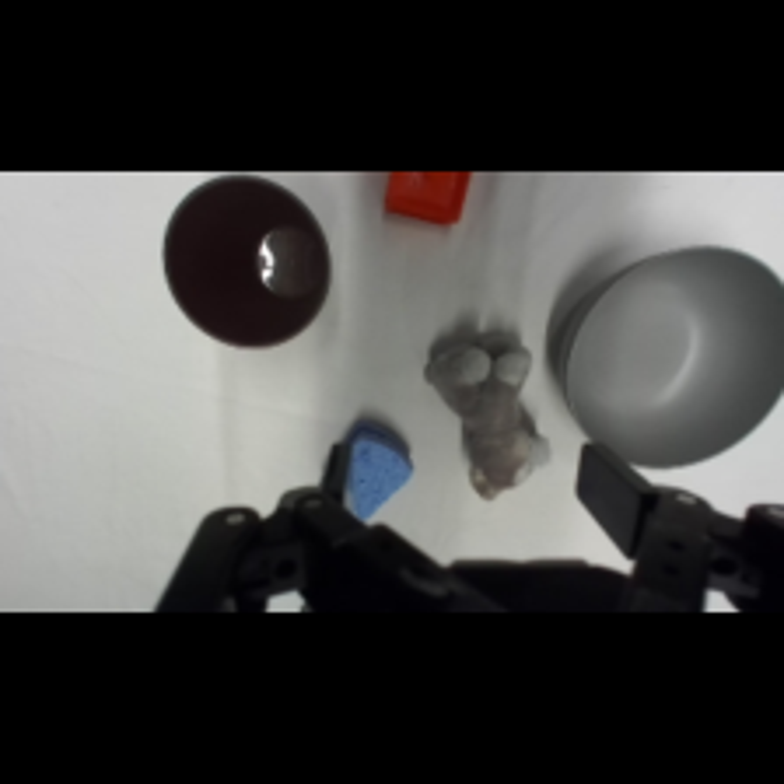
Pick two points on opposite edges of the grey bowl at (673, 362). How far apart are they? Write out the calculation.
Actual span ≈ 17.5 cm
Edges: (670, 253), (670, 467)
Span in the image = 467 - 253 = 214 px
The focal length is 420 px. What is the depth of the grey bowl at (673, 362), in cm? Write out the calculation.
Depth = focal length × actual span / span in the image = 420 × 17.5 / 214 = 34.3 cm
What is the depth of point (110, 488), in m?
0.415
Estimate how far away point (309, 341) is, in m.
0.377
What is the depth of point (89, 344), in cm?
37.5
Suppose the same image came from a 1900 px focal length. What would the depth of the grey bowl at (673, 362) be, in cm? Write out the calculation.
Depth = focal length × actual span / span in the image = 1900 × 17.5 / 214 = 155.4 cm
